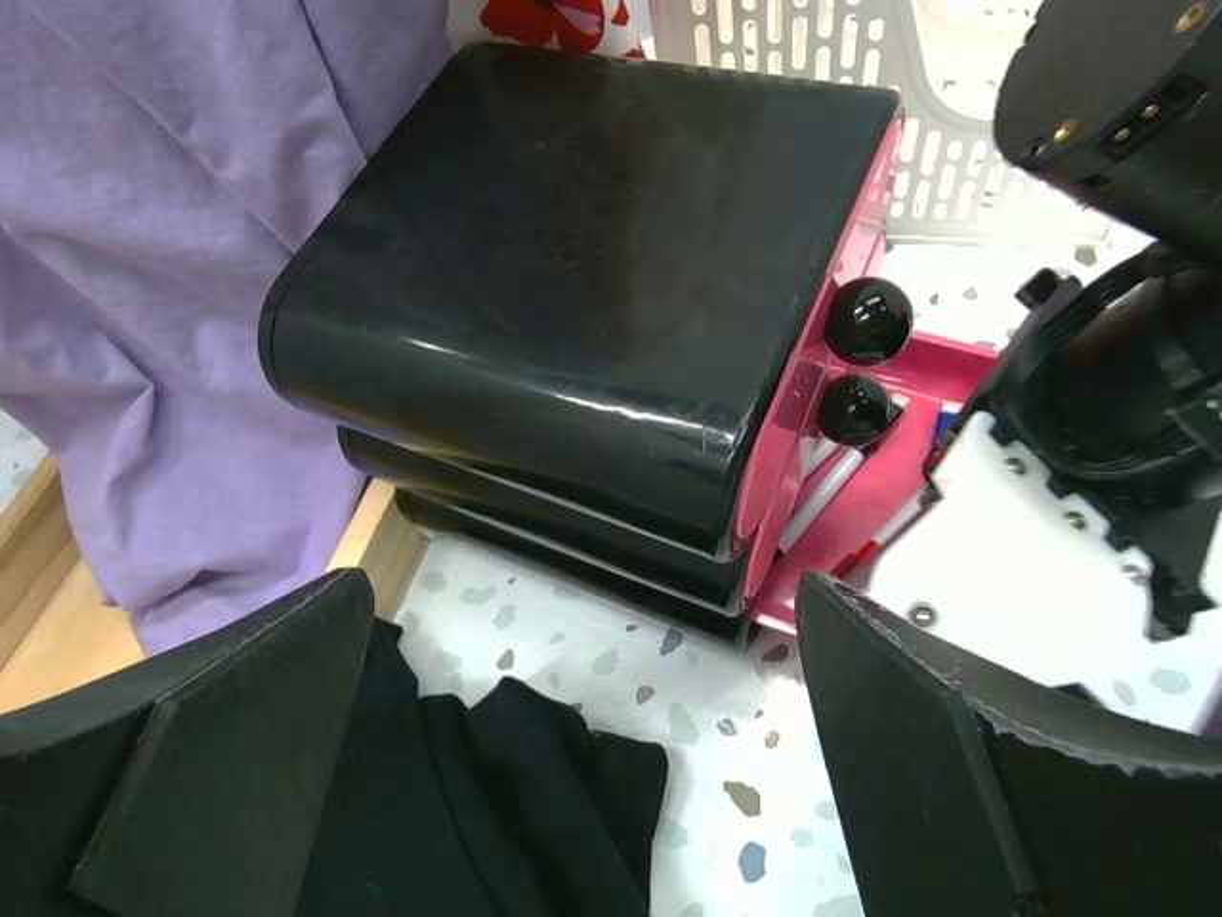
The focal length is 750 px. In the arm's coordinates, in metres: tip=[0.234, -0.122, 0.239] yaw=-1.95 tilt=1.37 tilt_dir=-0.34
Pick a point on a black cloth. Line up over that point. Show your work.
Black cloth: at (485, 810)
Going straight down, the gripper lands at: (702, 761)
Offset right in the picture ≈ -0.076 m
Offset up in the picture ≈ -0.025 m
Picture right, in the arm's axes = (cos(yaw), sin(yaw)) = (cos(-1.95), sin(-1.95)) = (-0.370, -0.929)
Picture up, in the arm's axes = (-sin(yaw), cos(yaw)) = (0.929, -0.370)
Move = offset right × picture right + offset up × picture up = -0.076 × (-0.370, -0.929) + (-0.025) × (0.929, -0.370) = (0.005, 0.080) m
New position = tip + move = (0.234, -0.122) + (0.005, 0.080) = (0.239, -0.042) m
Distance to move = √(0.005² + 0.080²) = 0.080 m
Lined up before the move (within 0.02 m)? 0.080 ≥ 0.02, so no
